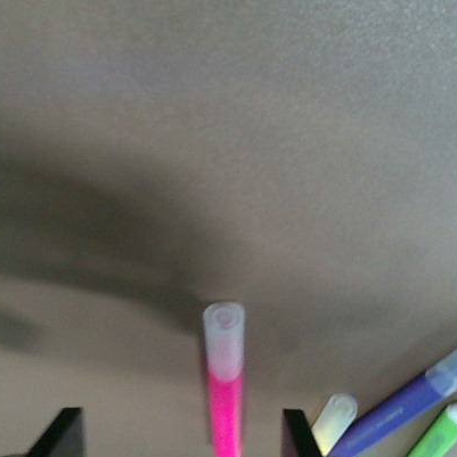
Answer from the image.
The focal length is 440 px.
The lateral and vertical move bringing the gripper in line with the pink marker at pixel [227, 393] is 0.7 inches to the right and 0.3 inches up.
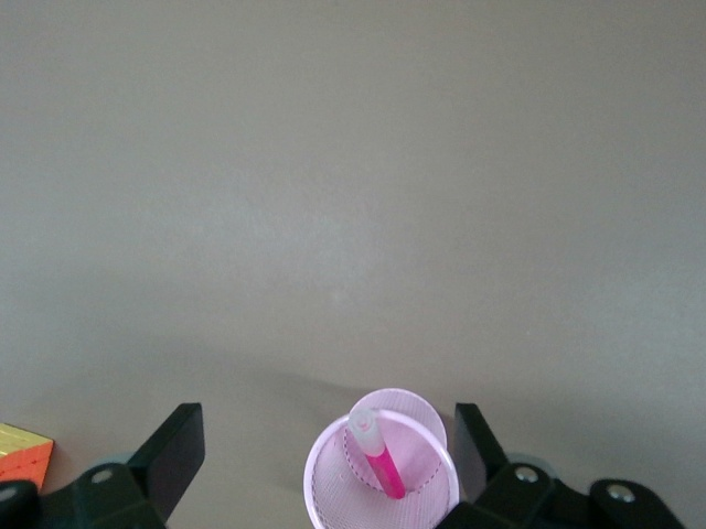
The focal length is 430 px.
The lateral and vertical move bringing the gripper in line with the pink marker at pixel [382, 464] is 1.0 inches to the right and 2.8 inches down.
